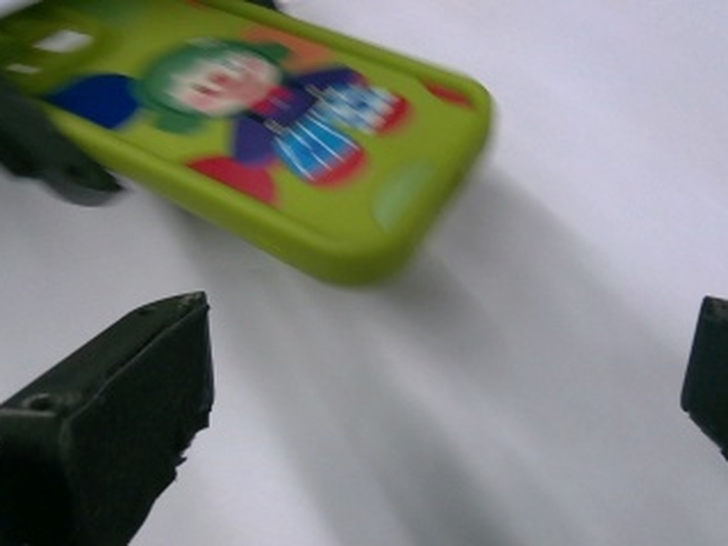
Question: Is the spot at pixel 649,94 further away from the camera than the spot at pixel 55,112?
[A] No
[B] Yes
Answer: B

Question: How distant is the spot at pixel 649,94 from the spot at pixel 55,112?
[A] 14.8 inches
[B] 8.8 inches
[C] 25.2 inches
[D] 5.2 inches
Answer: B

Question: What depth does the camera see the spot at pixel 667,415 at?
[A] 5.5 inches
[B] 9.3 inches
Answer: A

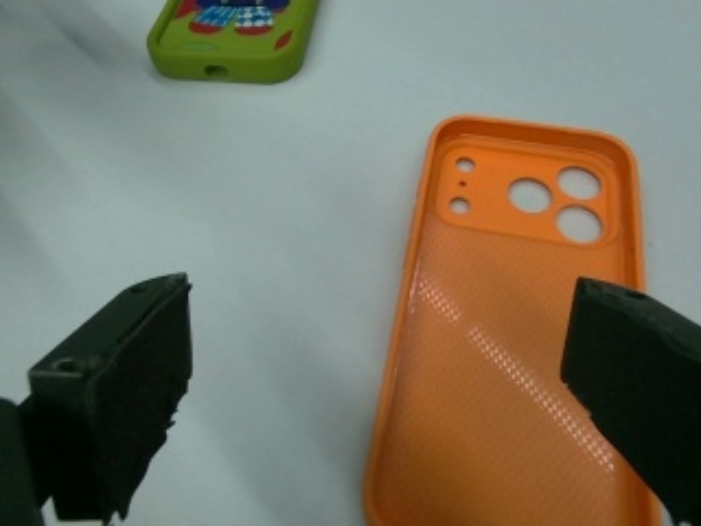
Question: Is the spot at pixel 36,443 further away from the camera than the spot at pixel 393,452?
[A] Yes
[B] No
Answer: B

Question: How distant is the spot at pixel 200,312 from the spot at pixel 393,452?
[A] 3.2 inches
[B] 1.5 inches
[C] 14.2 inches
[D] 6.7 inches
Answer: A

Question: What depth does the camera see the spot at pixel 47,191 at?
[A] 3.6 inches
[B] 7.7 inches
Answer: B

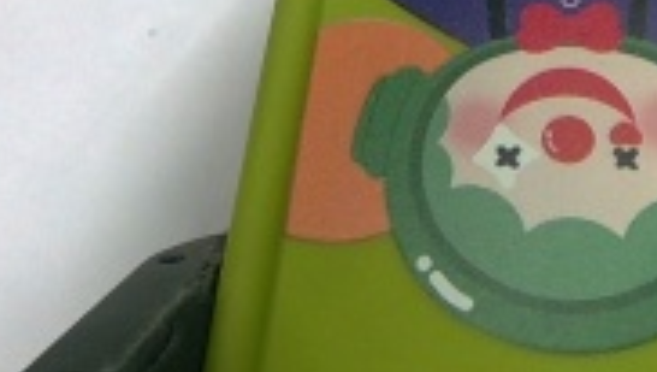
Question: Is the spot at pixel 189,27 further away from the camera than the spot at pixel 370,186?
[A] Yes
[B] No
Answer: A

Question: How distant is the spot at pixel 138,99 from the spot at pixel 601,178?
[A] 5.0 inches
[B] 2.5 inches
Answer: A

Question: What depth does the camera see the spot at pixel 416,229 at?
[A] 1.9 inches
[B] 1.2 inches
[C] 2.9 inches
[D] 0.8 inches
Answer: C

